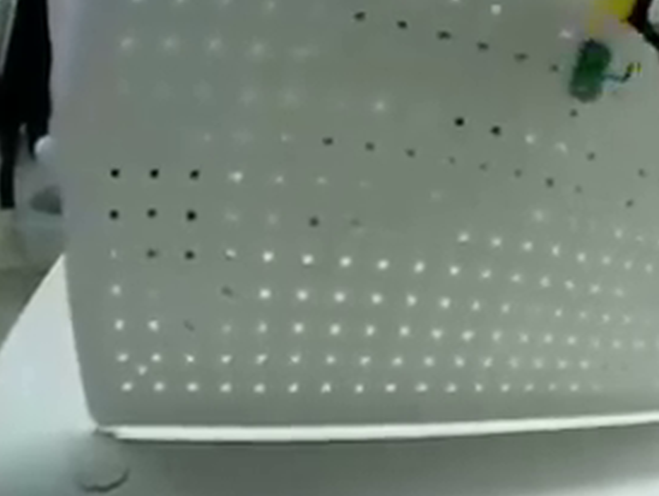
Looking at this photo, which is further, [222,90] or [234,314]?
[234,314]

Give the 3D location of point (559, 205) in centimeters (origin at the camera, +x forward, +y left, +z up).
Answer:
(34.1, -16.1, 3.5)

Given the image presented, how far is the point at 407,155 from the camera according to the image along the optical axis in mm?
316

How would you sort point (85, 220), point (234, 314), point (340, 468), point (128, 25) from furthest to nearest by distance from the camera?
1. point (340, 468)
2. point (234, 314)
3. point (85, 220)
4. point (128, 25)

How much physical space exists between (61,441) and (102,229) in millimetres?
182

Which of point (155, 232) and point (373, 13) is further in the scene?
point (155, 232)

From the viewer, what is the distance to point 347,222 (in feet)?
1.085

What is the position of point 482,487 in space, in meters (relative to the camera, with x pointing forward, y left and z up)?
(0.357, -0.116, -0.188)

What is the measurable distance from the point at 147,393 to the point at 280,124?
21.3 centimetres

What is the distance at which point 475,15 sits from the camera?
0.283 metres

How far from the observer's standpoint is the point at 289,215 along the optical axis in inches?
12.74

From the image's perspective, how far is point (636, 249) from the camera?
14.28 inches

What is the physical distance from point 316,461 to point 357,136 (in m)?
0.241

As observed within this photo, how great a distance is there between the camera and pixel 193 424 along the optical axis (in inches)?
14.90

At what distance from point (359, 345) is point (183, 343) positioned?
0.128m

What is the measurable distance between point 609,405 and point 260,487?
34.8 centimetres

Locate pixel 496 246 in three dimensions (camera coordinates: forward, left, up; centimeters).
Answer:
(35.0, -11.7, 0.2)

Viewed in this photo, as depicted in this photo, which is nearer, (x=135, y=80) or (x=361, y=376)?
(x=135, y=80)

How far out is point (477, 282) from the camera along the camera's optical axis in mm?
359

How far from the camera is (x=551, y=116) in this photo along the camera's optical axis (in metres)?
0.313

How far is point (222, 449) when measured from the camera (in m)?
0.376

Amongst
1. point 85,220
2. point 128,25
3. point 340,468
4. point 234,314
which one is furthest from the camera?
point 340,468

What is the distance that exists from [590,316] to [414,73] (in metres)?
0.251
